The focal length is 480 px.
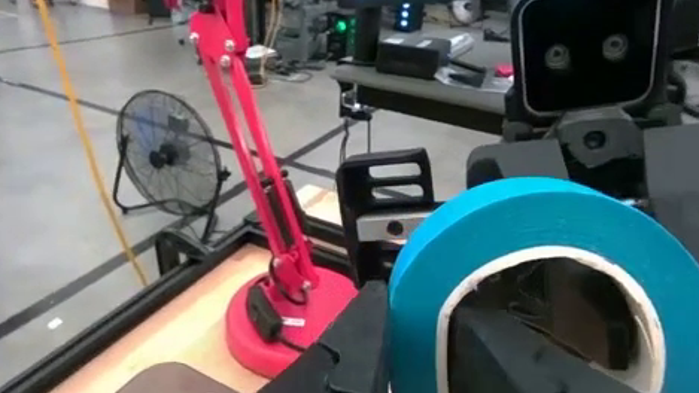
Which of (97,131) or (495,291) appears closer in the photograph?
(495,291)

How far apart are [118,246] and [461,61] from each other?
1768 millimetres

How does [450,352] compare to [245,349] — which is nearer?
[450,352]

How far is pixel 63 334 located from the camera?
5.422ft

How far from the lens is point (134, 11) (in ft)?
18.53

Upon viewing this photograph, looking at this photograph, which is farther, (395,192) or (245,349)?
(245,349)

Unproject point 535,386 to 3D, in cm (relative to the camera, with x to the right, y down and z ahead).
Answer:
(2.4, 2.4, 6.0)

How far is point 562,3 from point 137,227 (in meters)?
2.34

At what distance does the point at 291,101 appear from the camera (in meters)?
3.98

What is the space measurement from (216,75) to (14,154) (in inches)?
120.18

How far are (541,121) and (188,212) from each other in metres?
2.24

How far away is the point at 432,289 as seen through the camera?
8.9 cm

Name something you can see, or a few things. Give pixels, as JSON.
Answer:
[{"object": "blue tape", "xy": [541, 291]}]

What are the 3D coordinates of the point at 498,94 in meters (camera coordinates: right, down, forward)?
(0.238, -0.163, 0.767)

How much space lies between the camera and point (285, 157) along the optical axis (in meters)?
3.04

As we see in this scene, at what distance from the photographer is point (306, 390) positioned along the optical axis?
60mm

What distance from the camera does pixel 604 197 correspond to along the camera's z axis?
0.09m

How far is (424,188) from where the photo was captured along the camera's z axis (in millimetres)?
191
